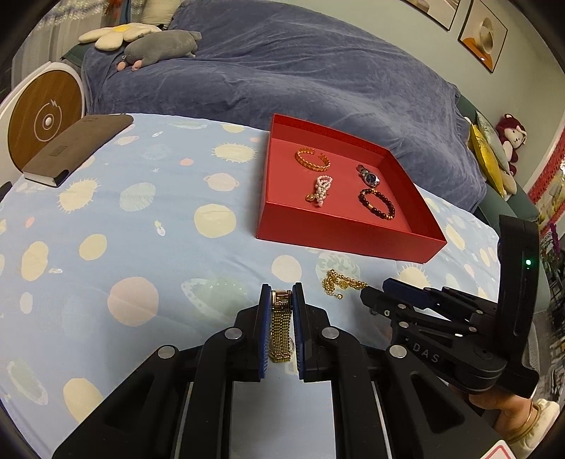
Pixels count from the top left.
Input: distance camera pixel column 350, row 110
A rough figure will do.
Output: 0.72 metres
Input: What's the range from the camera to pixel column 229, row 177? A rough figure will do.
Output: 0.27 metres
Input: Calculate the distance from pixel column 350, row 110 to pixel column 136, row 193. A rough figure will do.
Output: 0.81 metres
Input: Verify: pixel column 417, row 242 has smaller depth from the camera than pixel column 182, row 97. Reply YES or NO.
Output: YES
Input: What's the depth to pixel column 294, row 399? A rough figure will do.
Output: 0.13 metres
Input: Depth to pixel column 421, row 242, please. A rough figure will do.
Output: 0.22 metres
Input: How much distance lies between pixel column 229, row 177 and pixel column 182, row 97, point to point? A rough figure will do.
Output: 0.68 metres
